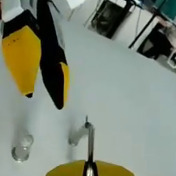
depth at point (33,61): 11.8 cm
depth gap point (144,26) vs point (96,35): 137.8 cm
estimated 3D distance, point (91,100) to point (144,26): 195.3 cm
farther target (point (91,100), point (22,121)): Point (91,100)
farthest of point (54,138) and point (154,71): Point (154,71)
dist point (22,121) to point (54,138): 5.9 cm
